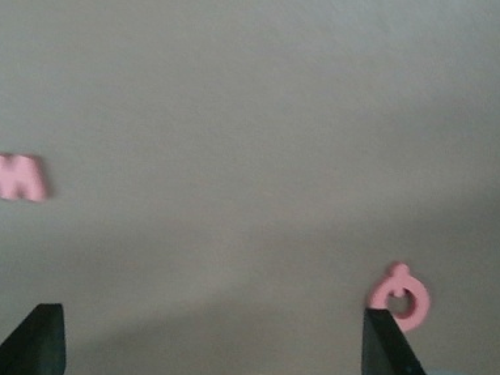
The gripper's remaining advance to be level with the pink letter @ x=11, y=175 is 10.0 cm.
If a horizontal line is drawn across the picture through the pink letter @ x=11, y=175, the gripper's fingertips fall below it.
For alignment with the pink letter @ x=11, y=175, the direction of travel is left.
